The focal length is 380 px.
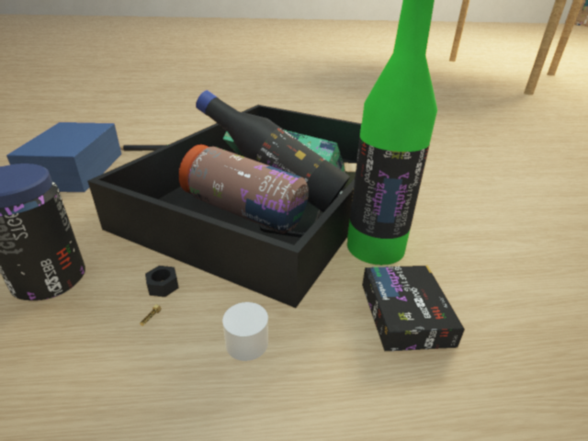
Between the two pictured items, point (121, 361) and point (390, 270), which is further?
point (390, 270)

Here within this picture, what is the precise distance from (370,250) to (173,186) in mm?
335

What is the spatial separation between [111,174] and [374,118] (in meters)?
0.343

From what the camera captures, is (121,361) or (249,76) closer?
(121,361)

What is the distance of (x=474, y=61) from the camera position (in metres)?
1.674

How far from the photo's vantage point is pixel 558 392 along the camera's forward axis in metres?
0.332

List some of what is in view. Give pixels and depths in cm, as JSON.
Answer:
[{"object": "box", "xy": [411, 309], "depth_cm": 37.4}, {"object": "cylinder", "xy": [245, 331], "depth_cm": 33.8}, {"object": "bottle", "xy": [277, 149], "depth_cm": 49.3}, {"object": "jar", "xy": [244, 187], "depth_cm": 43.8}]

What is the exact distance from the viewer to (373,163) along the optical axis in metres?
0.410

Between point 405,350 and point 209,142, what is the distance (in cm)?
46.9

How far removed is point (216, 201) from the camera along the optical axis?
1.522 feet

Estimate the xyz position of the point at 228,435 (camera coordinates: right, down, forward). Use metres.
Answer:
(-0.051, 0.166, 0.294)

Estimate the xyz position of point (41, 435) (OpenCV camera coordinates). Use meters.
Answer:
(-0.192, 0.164, 0.291)

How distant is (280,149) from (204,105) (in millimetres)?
127

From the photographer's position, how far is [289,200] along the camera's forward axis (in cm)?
42.6

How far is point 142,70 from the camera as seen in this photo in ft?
4.475

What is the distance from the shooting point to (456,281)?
1.479 feet

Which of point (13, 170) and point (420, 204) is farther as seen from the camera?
point (420, 204)

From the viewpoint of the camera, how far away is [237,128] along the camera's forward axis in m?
0.507
